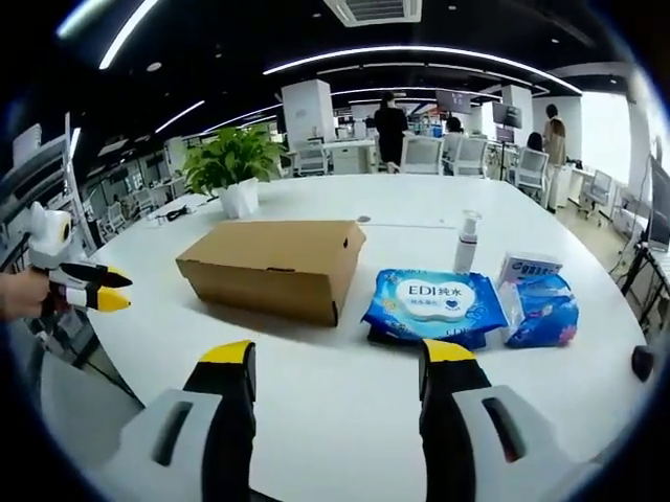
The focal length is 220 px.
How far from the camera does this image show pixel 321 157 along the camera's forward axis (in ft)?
10.601

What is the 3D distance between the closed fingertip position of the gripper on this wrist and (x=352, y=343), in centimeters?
15.7

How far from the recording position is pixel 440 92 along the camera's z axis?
229.3cm

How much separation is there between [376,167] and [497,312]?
3.348 m

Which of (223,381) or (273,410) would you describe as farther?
(273,410)

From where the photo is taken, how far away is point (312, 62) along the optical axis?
11.459 ft

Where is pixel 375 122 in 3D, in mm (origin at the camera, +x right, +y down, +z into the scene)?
(499, -1589, 2481)

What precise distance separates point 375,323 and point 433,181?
0.826 metres

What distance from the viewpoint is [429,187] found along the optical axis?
0.795 m

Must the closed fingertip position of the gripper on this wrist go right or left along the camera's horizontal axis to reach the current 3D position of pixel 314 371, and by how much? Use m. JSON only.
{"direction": "left", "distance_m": 0.038}

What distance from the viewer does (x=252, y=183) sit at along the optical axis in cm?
73.1

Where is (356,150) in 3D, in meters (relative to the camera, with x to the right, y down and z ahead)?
(0.302, -1.454, 3.087)

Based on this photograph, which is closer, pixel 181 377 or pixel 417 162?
pixel 181 377

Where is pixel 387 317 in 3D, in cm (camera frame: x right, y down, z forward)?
(6.1, 8.4, 24.8)

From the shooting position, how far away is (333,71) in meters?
4.042

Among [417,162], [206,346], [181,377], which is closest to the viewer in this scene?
[181,377]

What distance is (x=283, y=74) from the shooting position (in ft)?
12.592

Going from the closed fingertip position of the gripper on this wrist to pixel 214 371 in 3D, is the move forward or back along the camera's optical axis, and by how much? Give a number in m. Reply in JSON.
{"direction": "back", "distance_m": 0.056}

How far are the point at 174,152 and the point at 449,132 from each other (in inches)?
255.47

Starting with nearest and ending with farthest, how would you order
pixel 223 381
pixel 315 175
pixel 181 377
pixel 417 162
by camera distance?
pixel 223 381
pixel 181 377
pixel 417 162
pixel 315 175

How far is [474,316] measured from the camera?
22.2cm

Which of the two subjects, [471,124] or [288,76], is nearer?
[288,76]

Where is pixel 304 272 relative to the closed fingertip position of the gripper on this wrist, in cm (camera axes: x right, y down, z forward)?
(-4.9, -2.5, 12.7)

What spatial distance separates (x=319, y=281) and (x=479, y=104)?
24.224ft

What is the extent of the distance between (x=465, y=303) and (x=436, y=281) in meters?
0.059

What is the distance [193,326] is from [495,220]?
0.767 meters

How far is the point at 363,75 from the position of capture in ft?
14.775
